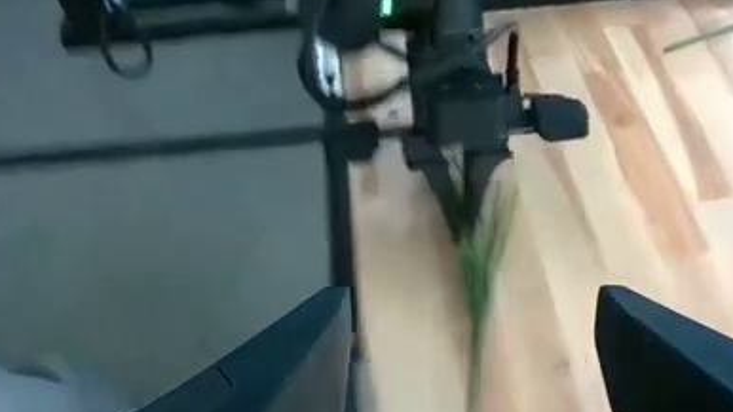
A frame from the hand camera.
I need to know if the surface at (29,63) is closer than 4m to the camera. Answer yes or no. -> Yes.
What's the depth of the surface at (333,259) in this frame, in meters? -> 0.477
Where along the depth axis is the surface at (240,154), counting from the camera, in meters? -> 1.707
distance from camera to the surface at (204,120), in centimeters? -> 179.7
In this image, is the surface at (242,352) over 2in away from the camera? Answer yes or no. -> Yes.
